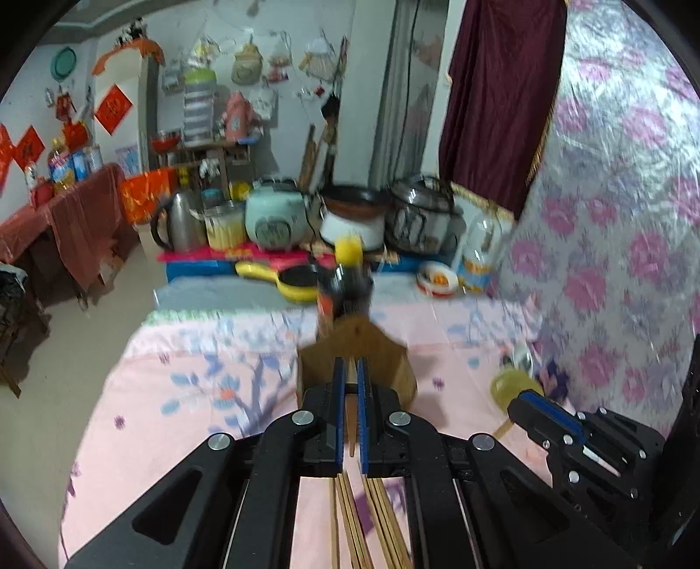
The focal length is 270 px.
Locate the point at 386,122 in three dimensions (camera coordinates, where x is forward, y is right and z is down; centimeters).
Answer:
(184.0, 28.0, -142.8)

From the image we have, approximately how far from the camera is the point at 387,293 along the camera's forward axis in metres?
0.746

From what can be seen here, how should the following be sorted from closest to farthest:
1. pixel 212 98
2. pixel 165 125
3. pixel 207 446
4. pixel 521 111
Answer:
1. pixel 207 446
2. pixel 521 111
3. pixel 212 98
4. pixel 165 125

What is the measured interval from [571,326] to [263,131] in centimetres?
236.5

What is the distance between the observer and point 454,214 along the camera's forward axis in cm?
90.8

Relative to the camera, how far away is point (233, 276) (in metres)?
0.770

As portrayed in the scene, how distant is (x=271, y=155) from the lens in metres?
2.026

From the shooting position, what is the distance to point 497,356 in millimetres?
549

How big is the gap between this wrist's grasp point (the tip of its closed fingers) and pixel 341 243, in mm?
224

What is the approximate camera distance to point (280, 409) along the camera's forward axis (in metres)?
0.403

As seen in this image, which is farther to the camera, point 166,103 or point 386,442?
point 166,103

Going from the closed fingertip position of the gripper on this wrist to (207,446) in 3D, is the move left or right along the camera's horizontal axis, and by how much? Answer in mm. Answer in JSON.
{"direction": "left", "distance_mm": 39}

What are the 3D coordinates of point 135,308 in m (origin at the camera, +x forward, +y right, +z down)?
(1.201, -1.265, 0.062)

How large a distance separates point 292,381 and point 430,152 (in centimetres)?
117.0

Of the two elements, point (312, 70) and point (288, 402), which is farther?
point (312, 70)

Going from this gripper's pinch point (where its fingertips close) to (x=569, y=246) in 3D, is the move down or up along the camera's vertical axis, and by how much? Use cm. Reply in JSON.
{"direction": "up", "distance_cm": 16.0}

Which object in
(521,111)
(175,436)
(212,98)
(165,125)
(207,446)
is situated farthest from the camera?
(165,125)

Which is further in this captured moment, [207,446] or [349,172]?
[349,172]

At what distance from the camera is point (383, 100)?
171.5cm

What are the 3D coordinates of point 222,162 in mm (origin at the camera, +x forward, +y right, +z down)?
(1590, -920, -969)

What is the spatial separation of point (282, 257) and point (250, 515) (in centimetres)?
87.9

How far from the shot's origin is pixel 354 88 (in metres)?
1.625

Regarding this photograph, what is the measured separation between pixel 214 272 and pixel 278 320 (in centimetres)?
40.9

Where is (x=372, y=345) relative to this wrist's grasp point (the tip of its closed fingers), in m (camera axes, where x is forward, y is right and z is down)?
(0.208, 0.027, 0.025)

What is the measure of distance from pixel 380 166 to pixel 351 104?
1.968 feet

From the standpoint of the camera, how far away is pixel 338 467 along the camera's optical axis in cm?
6.4

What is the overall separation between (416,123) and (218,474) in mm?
2441
